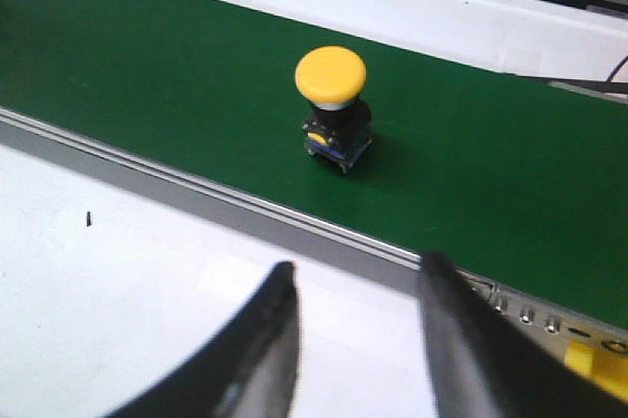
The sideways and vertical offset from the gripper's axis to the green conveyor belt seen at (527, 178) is 10.1 centimetres right and 6.3 centimetres down.
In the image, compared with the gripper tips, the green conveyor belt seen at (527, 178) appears higher.
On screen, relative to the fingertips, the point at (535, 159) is higher.
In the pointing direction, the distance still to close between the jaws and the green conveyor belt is 21.0 centimetres.
